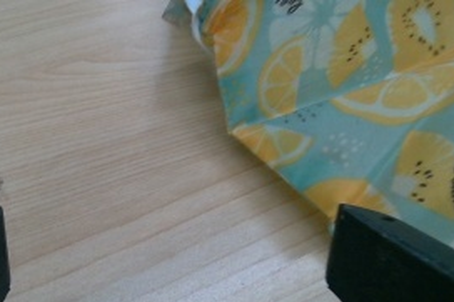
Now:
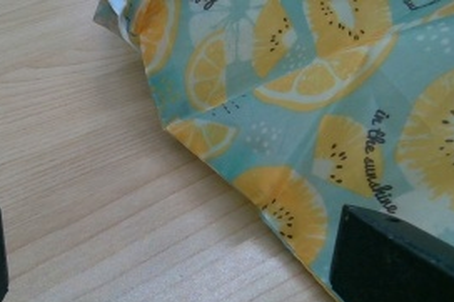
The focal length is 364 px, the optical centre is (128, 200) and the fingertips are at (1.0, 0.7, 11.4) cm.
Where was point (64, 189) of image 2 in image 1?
[122, 185]
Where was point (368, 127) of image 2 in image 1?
out of view
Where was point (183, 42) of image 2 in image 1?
[261, 45]
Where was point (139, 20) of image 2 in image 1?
[215, 20]
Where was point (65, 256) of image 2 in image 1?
[124, 253]
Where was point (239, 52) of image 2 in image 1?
[316, 60]
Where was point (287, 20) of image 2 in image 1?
[369, 30]
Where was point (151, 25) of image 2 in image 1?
[227, 26]
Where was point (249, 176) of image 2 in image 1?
[323, 187]
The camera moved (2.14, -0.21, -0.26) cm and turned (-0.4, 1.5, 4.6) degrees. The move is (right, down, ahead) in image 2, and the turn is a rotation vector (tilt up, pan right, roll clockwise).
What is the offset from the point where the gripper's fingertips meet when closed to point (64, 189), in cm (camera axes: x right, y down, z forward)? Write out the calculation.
Match in image 1: (122, 185)
Lens distortion: small
With the camera's turn undone = (122, 185) rotated by (0.4, -1.5, -4.6) degrees = (111, 183)
Disparity in x = 111 − 64 = 47 px
Pixels from centre = 111 − 128 = -17 px
Depth = (focal length × move right − pixels from centre × move ahead) ÷ disparity = (364 × 2.14 − (-17) × (-0.26)) ÷ 47 = (778.96 − 4.42) ÷ 47 = 774.54 ÷ 47 = 16.5 cm
Right of the camera = (x − centre x) × depth ÷ focal length = (64 − 128) × 16.5 ÷ 364 = -2.9 cm
Down from the camera = (y − centre y) × depth ÷ focal length = (189 − 200) × 16.5 ÷ 364 = -0.5 cm
Offset = (right, down, depth) − fingertips = (-2.9, -0.5, 16.5) − (1.0, 0.7, 11.4) = (-3.9, -1.2, 5.1) cm
Between the fingers? no
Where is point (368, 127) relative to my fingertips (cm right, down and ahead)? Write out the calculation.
Match in image 1: out of view, so can't triangulate
Depth by eye ≈ 12.0 cm
Right of the camera = (x − centre x) × depth ÷ focal length = (368 − 128) × 12.0 ÷ 364 = 7.9 cm
Down from the camera = (y − centre y) × depth ÷ focal length = (127 − 200) × 12.0 ÷ 364 = -2.4 cm
Offset = (right, down, depth) − fingertips = (7.9, -2.4, 12.0) − (1.0, 0.7, 11.4) = (6.9, -3.1, 0.6) cm
Between the fingers? no
